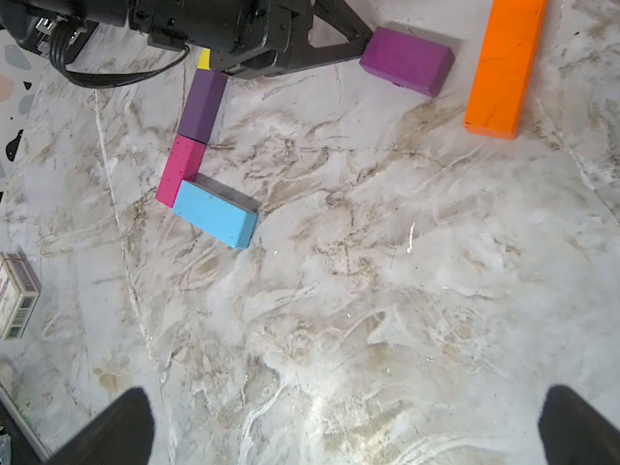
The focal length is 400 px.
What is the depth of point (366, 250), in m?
0.269
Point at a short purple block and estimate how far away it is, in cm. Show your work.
Position in the image: (411, 60)
Endpoints: (398, 85), (415, 37)
Size in the image = sqrt((415 - 398)**2 + (85 - 37)**2) = 51 px
Real size ~ 3.2 cm
Distance from the camera = focal length * real size / size in the image = 400 * 3.2 / 51 = 25.1 cm
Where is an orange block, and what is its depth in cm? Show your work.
Position in the image: (510, 48)
Endpoints: (482, 48), (534, 61)
Size in the image = sqrt((534 - 482)**2 + (61 - 48)**2) = 54 px
Real size ~ 3.0 cm
Distance from the camera = focal length * real size / size in the image = 400 * 3.0 / 54 = 22.2 cm
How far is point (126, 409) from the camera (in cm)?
8.6
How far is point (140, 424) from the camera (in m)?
0.091
